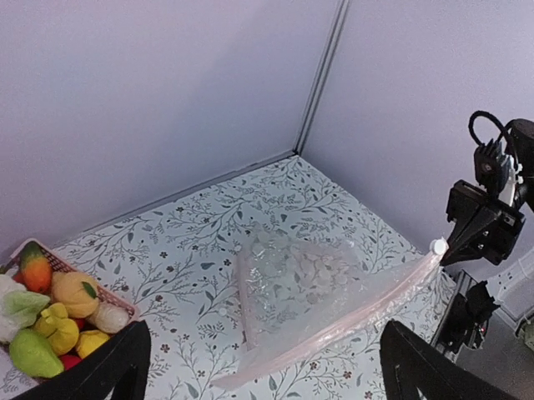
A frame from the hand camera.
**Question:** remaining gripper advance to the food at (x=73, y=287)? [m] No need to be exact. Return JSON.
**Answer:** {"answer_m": 0.20}

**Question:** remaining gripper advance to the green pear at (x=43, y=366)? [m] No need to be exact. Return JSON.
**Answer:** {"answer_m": 0.07}

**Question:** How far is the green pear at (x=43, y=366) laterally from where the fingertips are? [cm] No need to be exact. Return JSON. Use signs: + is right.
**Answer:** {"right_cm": -31}

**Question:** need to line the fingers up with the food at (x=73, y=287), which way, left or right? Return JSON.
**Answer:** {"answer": "left"}

